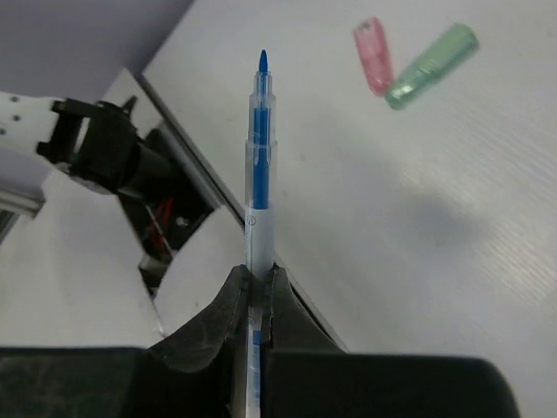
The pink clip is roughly 0.026 m across.
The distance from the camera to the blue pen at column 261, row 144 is 0.123 m.
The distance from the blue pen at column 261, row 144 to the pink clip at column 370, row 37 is 0.323 m.
